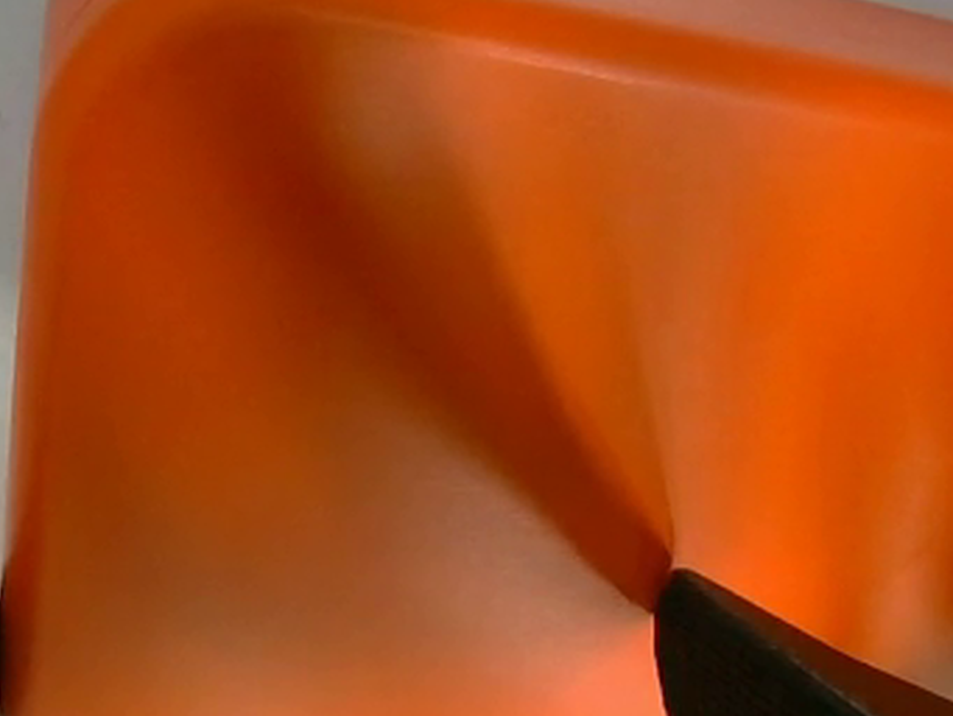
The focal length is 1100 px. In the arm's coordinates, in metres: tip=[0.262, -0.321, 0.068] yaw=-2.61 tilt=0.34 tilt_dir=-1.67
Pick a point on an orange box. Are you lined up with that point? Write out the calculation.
Orange box: pixel (493, 267)
Going straight down, the gripper lands at: (330, 602)
Error right in the image ~ 0.017 m
Error up in the image ~ 0.052 m
Image right, in the arm's axes = (cos(yaw), sin(yaw)) = (cos(-2.61), sin(-2.61)) = (-0.862, -0.507)
Image up, in the arm's axes = (-sin(yaw), cos(yaw)) = (0.507, -0.862)
Move = error right * image right + error up * image up = 0.017 * (-0.862, -0.507) + 0.052 * (0.507, -0.862) = (0.012, -0.053) m
New position = tip + move = (0.262, -0.321) + (0.012, -0.053) = (0.274, -0.374) m
Distance to move = sqrt(0.012**2 + (-0.053)**2) = 0.054 m
Lined up (within 0.02 m)? 0.054 >= 0.02, so no
